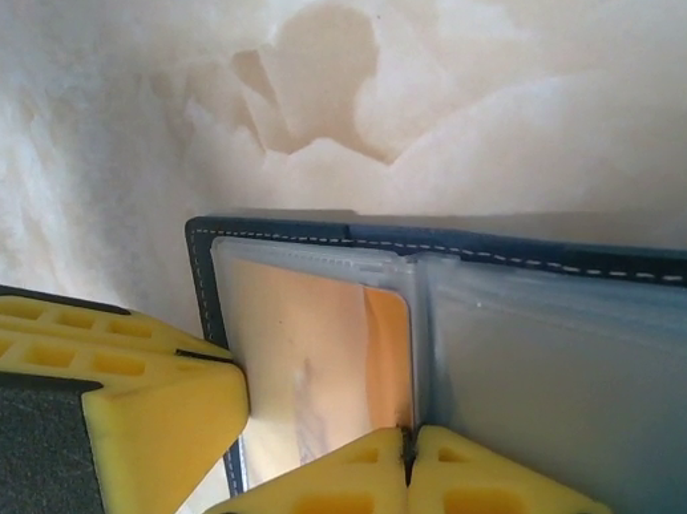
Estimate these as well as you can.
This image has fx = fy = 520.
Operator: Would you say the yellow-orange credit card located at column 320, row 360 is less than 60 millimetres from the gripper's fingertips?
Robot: yes
